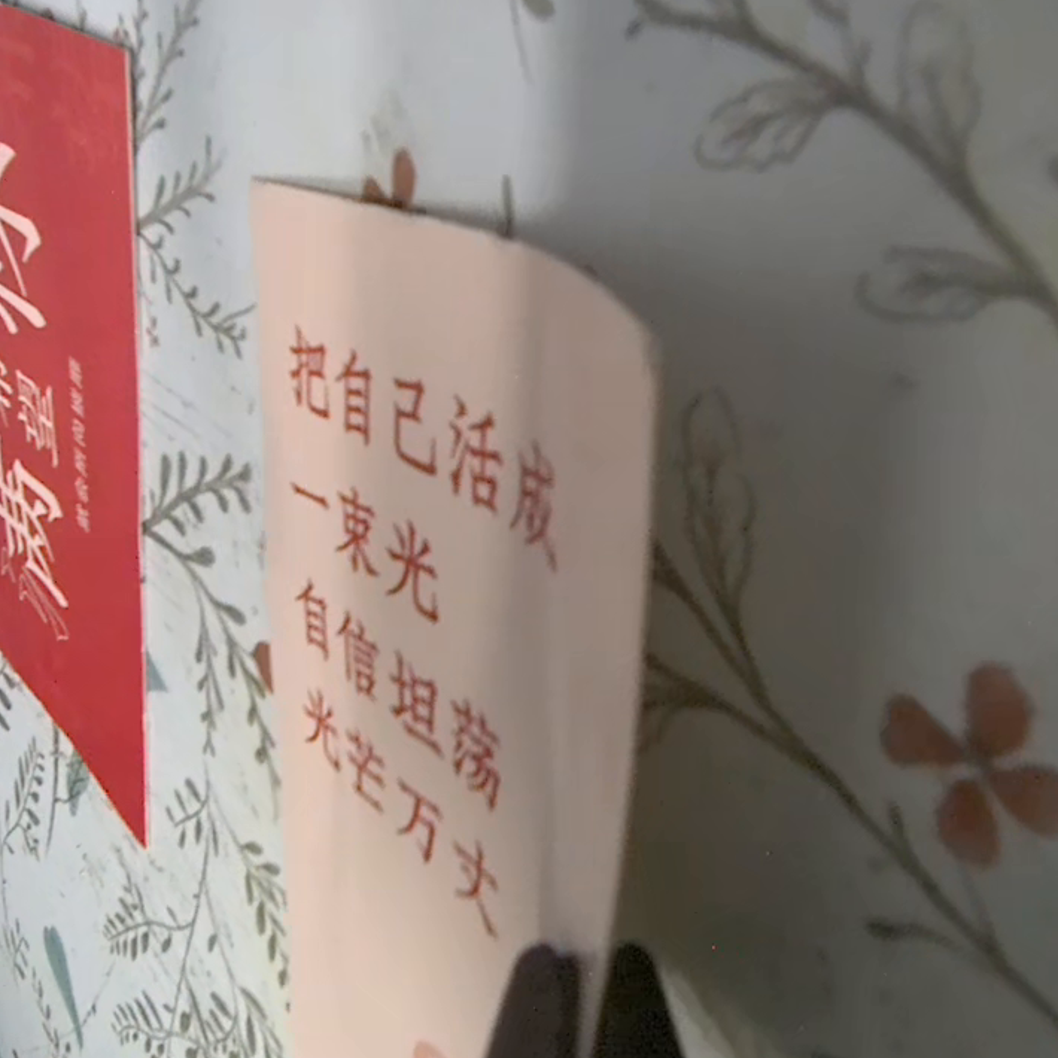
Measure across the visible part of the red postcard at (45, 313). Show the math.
Real size: about 14.1 cm
Edges: (27, 13), (71, 743)
Size in the image = sqrt((71 - 27)^2 + (743 - 13)^2) = 731 px
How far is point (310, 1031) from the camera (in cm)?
15.6
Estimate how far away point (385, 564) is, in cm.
11.9
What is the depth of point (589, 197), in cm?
9.0
